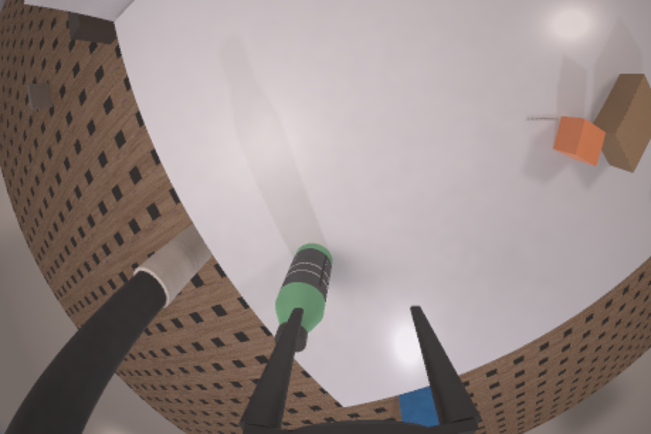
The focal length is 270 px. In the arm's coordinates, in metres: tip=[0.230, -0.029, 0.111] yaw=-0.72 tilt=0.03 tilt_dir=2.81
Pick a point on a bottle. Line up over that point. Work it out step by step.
Bottle: pixel (305, 290)
Spot straight below the gripper: (358, 211)
Error right in the image ≈ -0.053 m
Error up in the image ≈ -0.047 m
Image right, in the arm's axes = (cos(yaw), sin(yaw)) = (cos(-0.72), sin(-0.72)) = (0.752, -0.659)
Image up, in the arm's axes = (-sin(yaw), cos(yaw)) = (0.659, 0.752)
Move = error right · image right + error up · image up = -0.053 · (0.752, -0.659) + (-0.047) · (0.659, 0.752) = (-0.071, 0.000) m
Target = tip + move = (0.230, -0.029) + (-0.071, 0.000) = (0.159, -0.029) m
Distance to move = √((-0.071)² + 0.000²) = 0.071 m
Lined up to begin with (within 0.02 m)? 0.071 ≥ 0.02, so no
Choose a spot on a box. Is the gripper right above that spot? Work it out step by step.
Box: pixel (627, 121)
Spot straight below the gripper: (358, 211)
Error right in the image ≈ 0.387 m
Error up in the image ≈ 0.152 m
Image right, in the arm's axes = (cos(yaw), sin(yaw)) = (cos(-0.72), sin(-0.72)) = (0.752, -0.659)
Image up, in the arm's axes = (-sin(yaw), cos(yaw)) = (0.659, 0.752)
Move = error right · image right + error up · image up = 0.387 · (0.752, -0.659) + 0.152 · (0.659, 0.752) = (0.391, -0.141) m
Target = tip + move = (0.230, -0.029) + (0.391, -0.141) = (0.621, -0.170) m
Distance to move = √(0.391² + (-0.141)²) = 0.416 m
Lined up (within 0.02 m)? 0.416 ≥ 0.02, so no
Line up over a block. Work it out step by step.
Block: pixel (579, 139)
Spot straight below the gripper: (358, 211)
Error right in the image ≈ 0.283 m
Error up in the image ≈ 0.111 m
Image right, in the arm's axes = (cos(yaw), sin(yaw)) = (cos(-0.72), sin(-0.72)) = (0.752, -0.659)
Image up, in the arm's axes = (-sin(yaw), cos(yaw)) = (0.659, 0.752)
Move = error right · image right + error up · image up = 0.283 · (0.752, -0.659) + 0.111 · (0.659, 0.752) = (0.286, -0.103) m
Target = tip + move = (0.230, -0.029) + (0.286, -0.103) = (0.516, -0.132) m
Distance to move = √(0.286² + (-0.103)²) = 0.304 m
Lined up to begin with (within 0.02 m)? 0.304 ≥ 0.02, so no
